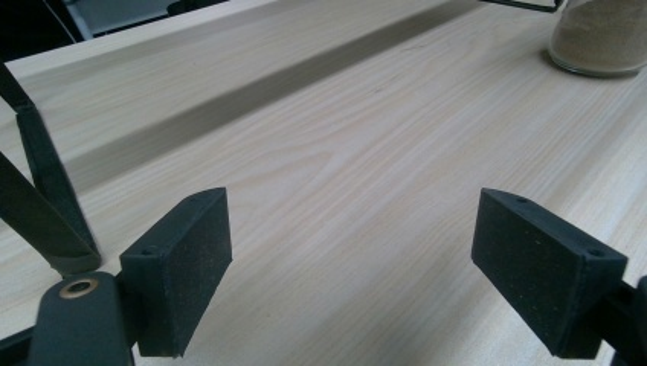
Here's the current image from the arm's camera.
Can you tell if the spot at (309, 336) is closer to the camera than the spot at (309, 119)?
Yes.
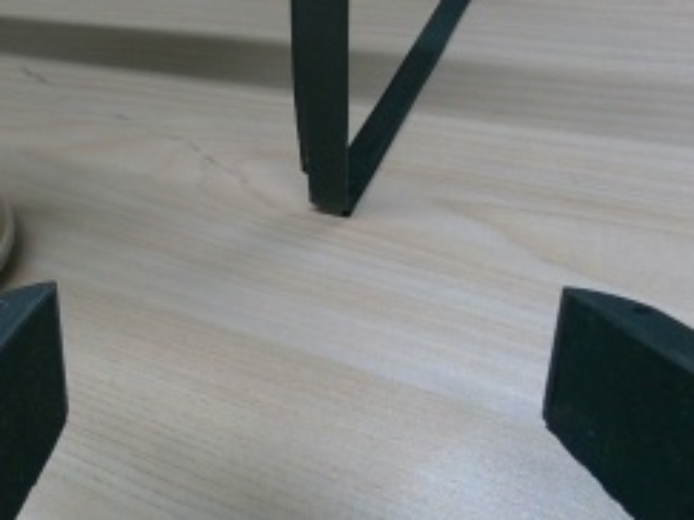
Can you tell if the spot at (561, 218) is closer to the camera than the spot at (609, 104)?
Yes.
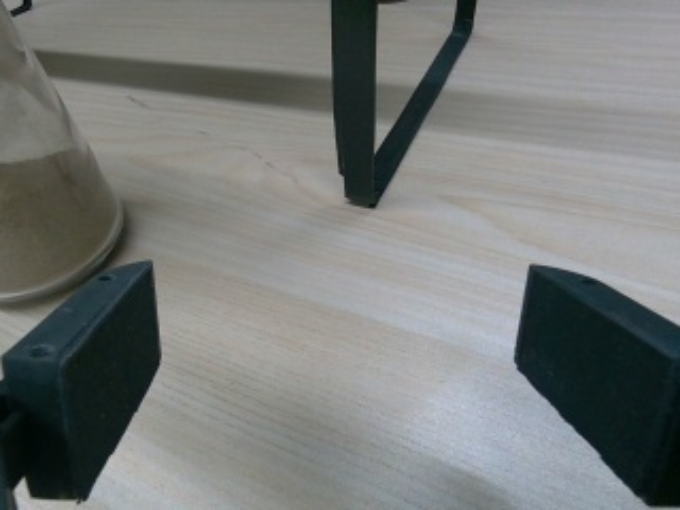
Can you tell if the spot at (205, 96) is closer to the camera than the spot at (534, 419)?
No.
